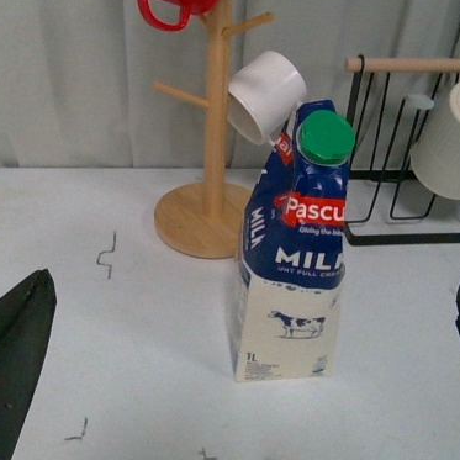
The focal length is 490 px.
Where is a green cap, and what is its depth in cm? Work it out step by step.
Position in the image: (327, 138)
Edge pixels: (299, 137), (354, 137)
Size in the image = 354 - 299 = 55 px
Real size: about 3.1 cm
Distance from the camera = focal length * real size / size in the image = 490 * 3.1 / 55 = 27.6 cm
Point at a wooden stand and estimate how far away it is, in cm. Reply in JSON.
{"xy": [197, 216], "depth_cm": 52.7}
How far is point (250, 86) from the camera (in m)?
0.463
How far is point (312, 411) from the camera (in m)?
0.353
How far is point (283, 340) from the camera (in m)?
0.338
